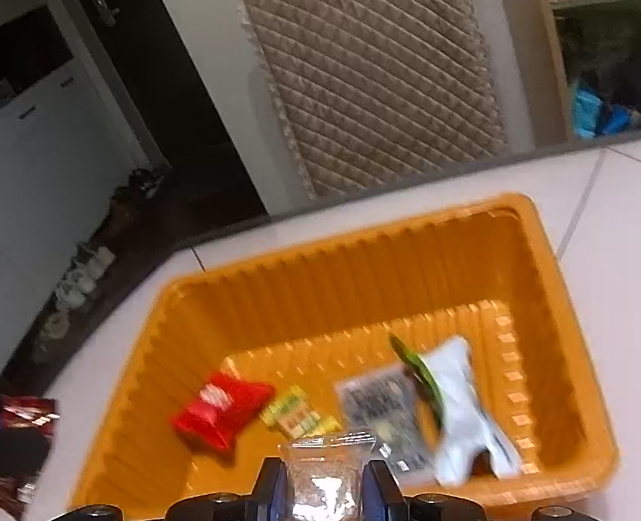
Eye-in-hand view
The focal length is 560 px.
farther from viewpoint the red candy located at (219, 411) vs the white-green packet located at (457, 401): red candy
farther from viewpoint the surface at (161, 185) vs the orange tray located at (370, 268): surface at (161, 185)
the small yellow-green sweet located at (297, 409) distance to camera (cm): 34.2
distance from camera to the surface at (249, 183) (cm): 259.6
